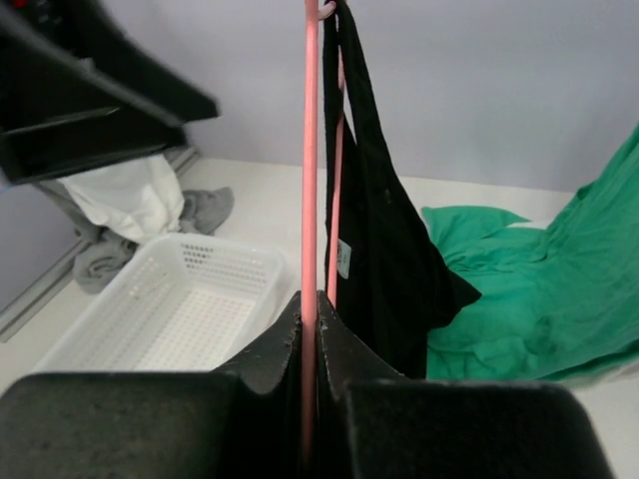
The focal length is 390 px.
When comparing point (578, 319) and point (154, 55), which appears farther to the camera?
point (154, 55)

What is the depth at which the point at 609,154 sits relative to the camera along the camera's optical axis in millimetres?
653

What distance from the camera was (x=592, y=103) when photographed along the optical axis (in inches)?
23.97

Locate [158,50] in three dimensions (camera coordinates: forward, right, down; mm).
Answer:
(859, -358, -427)

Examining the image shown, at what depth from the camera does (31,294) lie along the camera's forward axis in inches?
29.98

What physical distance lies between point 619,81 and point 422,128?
0.304 meters

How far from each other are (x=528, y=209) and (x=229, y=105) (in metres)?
0.668

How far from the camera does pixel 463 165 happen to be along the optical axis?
0.773 m

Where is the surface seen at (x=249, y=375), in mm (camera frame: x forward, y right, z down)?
(74, -13, 25)

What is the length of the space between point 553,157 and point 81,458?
0.810 m

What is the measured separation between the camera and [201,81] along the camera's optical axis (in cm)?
87.4

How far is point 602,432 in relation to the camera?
43.5 centimetres

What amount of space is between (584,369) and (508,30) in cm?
50.5

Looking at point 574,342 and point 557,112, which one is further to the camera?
point 557,112

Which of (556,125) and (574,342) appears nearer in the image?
(574,342)

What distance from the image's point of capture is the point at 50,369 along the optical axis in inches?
20.47

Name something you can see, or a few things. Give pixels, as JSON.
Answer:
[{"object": "pink hanger", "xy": [311, 150]}]

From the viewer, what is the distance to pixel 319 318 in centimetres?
11.6
